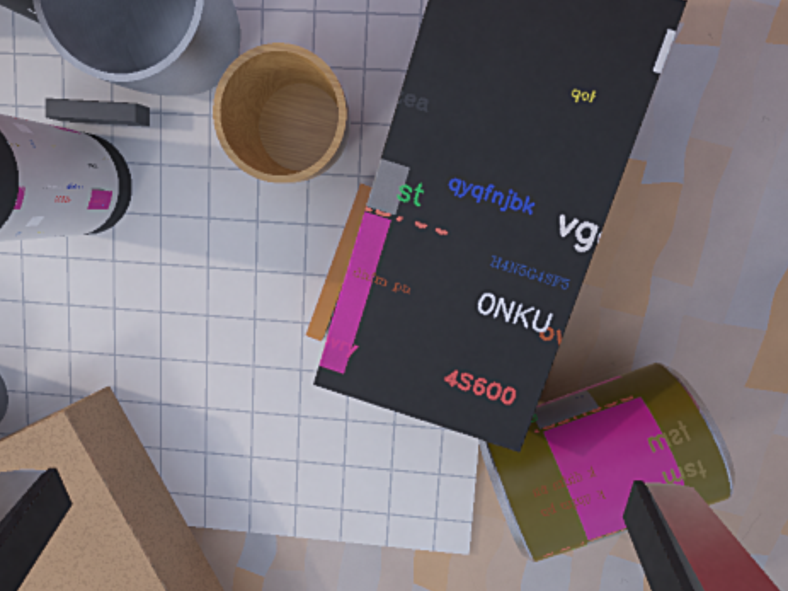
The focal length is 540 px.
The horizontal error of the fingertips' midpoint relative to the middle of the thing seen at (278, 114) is 10.9 cm.
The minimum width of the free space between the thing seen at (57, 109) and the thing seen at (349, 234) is 13.1 cm.
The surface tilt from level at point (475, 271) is 0°.
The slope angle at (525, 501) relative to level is 18°.
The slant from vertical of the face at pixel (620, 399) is 21°.
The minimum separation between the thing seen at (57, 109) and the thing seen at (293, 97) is 6.3 cm.
